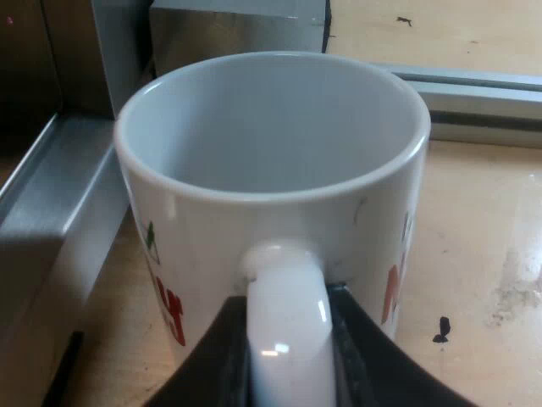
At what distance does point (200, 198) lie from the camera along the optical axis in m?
0.109

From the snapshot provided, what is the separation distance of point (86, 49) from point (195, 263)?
0.116 metres

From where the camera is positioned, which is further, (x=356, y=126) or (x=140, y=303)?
(x=140, y=303)

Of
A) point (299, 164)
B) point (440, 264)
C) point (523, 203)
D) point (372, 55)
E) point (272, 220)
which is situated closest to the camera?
point (272, 220)

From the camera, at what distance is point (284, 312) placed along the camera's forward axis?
0.312 ft

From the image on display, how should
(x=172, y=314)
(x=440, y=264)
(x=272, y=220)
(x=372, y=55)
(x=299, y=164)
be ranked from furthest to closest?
(x=372, y=55), (x=440, y=264), (x=299, y=164), (x=172, y=314), (x=272, y=220)

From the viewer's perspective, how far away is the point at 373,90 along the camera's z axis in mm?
153

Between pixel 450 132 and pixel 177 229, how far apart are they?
8.80 inches

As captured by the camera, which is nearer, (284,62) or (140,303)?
(284,62)

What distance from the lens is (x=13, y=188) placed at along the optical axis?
174mm

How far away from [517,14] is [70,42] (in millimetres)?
388

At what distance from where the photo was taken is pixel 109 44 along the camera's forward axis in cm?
20.1

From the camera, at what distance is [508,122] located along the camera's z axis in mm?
293

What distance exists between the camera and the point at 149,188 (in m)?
0.117

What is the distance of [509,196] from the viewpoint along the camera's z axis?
10.63 inches

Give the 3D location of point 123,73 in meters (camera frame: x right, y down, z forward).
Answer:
(-0.065, -0.058, 0.217)

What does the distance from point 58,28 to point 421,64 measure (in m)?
0.257

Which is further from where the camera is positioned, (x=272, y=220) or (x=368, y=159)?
(x=368, y=159)

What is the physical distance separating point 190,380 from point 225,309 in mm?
24

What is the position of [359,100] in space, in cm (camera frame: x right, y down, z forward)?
(2.4, -3.4, 15.7)

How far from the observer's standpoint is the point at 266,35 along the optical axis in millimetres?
229

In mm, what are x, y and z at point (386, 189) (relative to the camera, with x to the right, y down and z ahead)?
(24, -5, 117)

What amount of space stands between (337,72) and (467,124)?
16.4 centimetres
